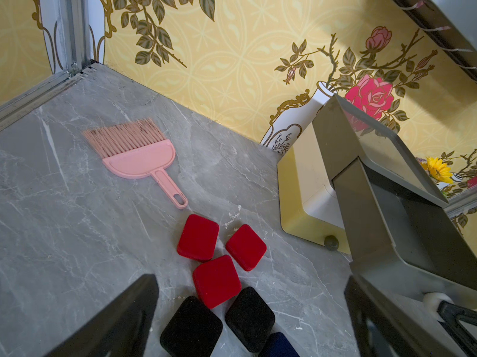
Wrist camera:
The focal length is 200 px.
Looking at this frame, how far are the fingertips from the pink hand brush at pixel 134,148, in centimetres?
34.3 cm
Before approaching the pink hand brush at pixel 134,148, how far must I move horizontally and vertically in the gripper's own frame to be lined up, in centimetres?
20.3 cm left and 3.5 cm down
